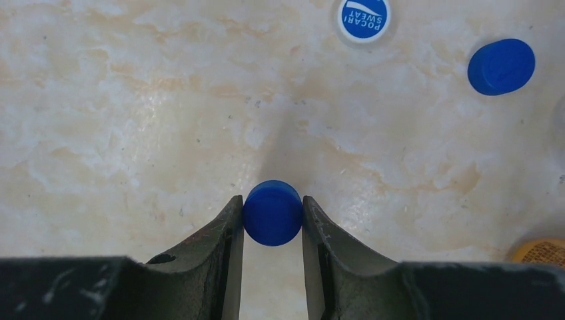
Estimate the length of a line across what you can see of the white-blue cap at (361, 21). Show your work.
True size ≈ 2.7 cm
Edges: (339, 21), (389, 21)
Size in the image = 389 - 339 = 50 px
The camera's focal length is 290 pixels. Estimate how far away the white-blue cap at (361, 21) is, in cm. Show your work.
Depth = focal length · true size / size in the image = 290 · 2.7 / 50 = 15.7 cm
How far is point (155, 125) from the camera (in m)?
0.18
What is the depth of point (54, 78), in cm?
18.5
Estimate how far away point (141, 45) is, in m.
0.18
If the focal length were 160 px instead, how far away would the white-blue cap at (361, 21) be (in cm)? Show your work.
Depth = focal length · true size / size in the image = 160 · 2.7 / 50 = 8.6 cm
